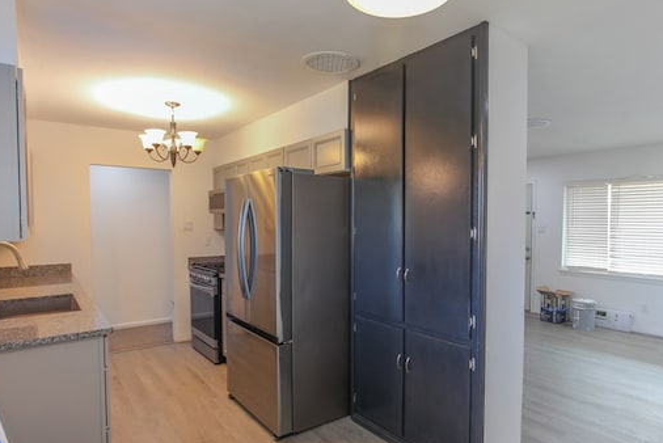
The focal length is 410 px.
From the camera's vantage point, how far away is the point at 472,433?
6.93ft

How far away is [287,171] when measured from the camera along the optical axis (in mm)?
2824

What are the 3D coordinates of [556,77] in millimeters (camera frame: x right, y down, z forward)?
(1592, -1012, 2871)

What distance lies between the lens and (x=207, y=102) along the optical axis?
3.75m

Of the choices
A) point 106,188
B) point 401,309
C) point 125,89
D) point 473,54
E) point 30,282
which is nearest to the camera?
point 473,54

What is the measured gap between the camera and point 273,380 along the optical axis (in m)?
2.80

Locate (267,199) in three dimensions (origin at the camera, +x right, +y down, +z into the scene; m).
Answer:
(-0.43, -0.14, 2.87)

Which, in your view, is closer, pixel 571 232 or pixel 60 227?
pixel 60 227

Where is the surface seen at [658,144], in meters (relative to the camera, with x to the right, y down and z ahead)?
(4.18, -0.98, 5.04)

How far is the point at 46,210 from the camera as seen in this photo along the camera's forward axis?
4557mm

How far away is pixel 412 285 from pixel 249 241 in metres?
1.25

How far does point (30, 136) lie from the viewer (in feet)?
14.7

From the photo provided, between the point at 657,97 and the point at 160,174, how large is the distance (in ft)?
18.8

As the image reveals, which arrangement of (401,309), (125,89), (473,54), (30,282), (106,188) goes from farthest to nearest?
(106,188) → (30,282) → (125,89) → (401,309) → (473,54)

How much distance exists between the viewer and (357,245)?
2983 mm

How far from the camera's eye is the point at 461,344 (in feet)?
7.19

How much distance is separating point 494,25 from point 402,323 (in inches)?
69.4

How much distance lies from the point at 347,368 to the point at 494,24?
2.42m

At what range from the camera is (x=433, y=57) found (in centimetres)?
241

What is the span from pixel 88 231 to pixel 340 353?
3.31m

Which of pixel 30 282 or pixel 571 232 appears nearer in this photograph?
pixel 30 282

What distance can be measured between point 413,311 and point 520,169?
1.05 meters

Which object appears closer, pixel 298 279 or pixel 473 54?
pixel 473 54
